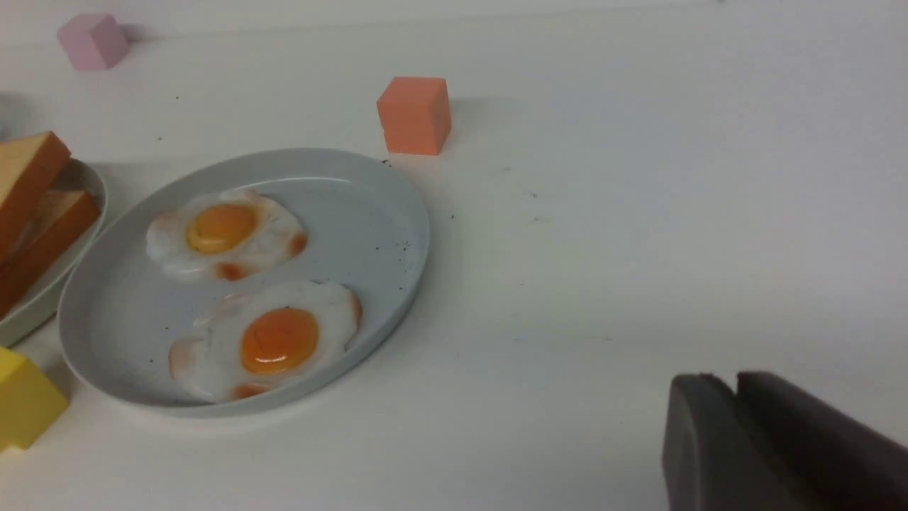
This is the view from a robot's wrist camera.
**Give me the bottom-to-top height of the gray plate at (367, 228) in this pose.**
About 17 mm.

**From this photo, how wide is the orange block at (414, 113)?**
About 47 mm.

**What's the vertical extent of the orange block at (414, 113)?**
About 38 mm.

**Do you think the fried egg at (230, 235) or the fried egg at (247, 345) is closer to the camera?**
The fried egg at (247, 345).

